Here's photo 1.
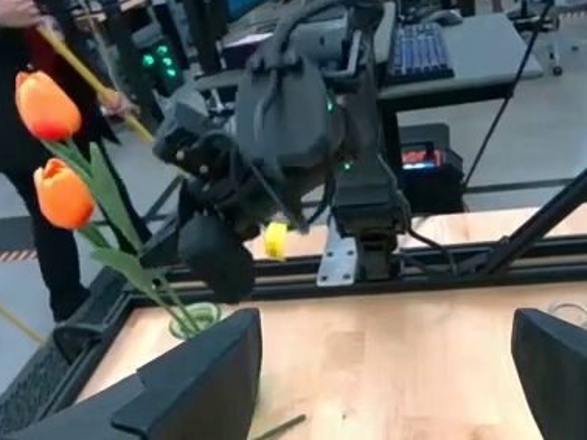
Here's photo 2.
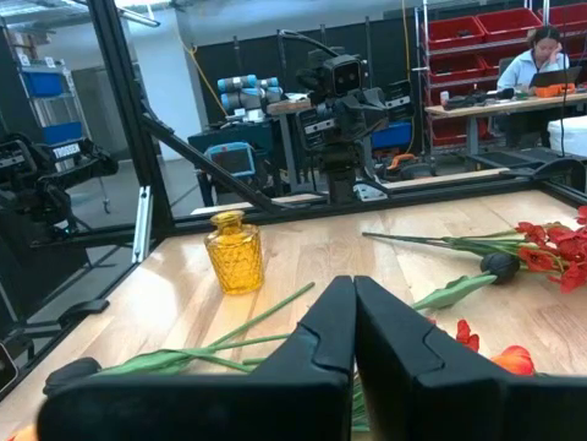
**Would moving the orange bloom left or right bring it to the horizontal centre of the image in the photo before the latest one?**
right

